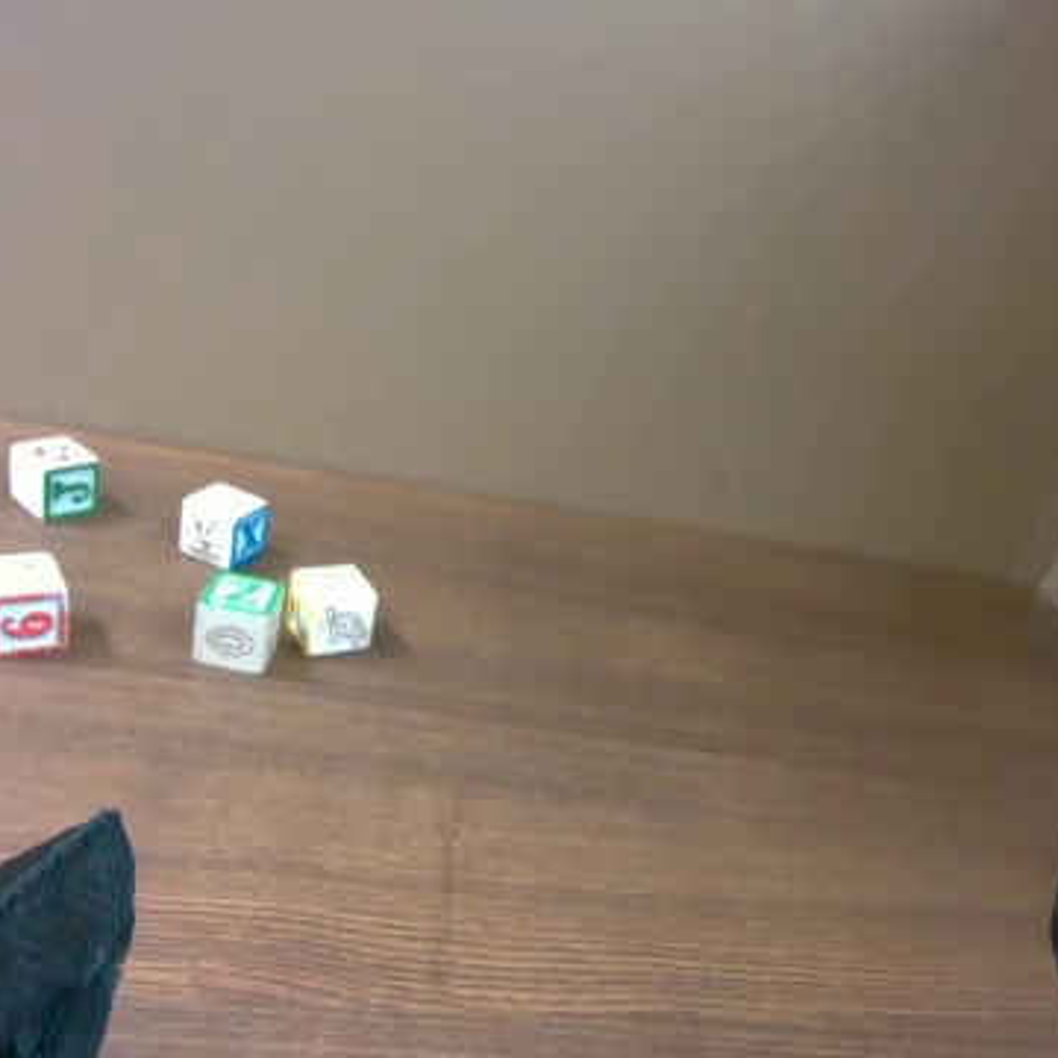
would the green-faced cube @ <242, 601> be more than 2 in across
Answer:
No.
